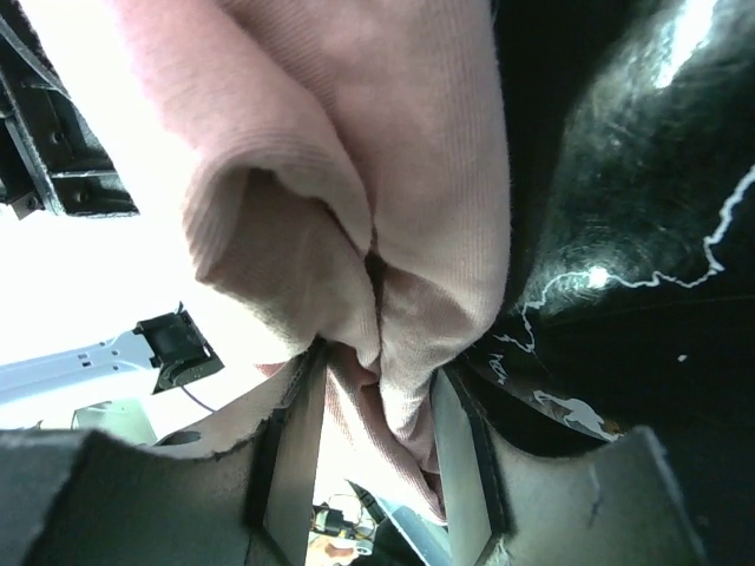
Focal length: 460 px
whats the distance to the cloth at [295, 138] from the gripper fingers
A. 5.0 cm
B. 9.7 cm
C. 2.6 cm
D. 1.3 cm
B
